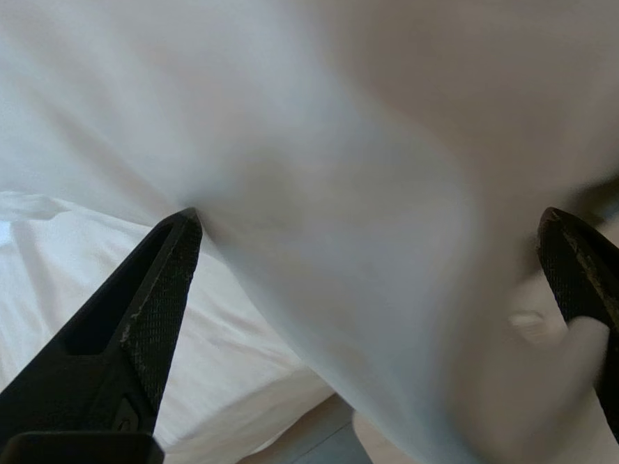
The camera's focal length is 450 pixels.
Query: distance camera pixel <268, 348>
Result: Roughly 13.2 inches
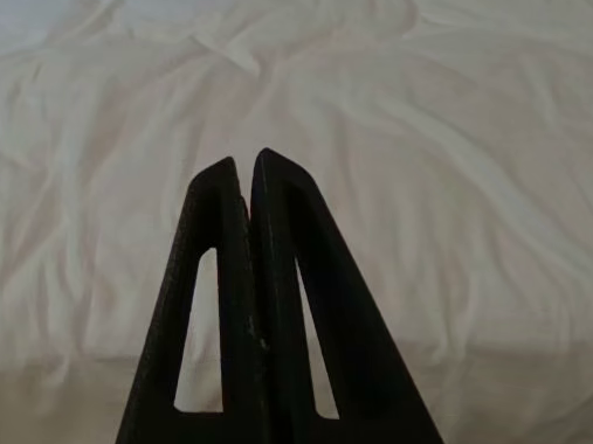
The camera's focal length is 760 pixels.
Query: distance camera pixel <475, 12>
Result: Roughly 28.3 inches
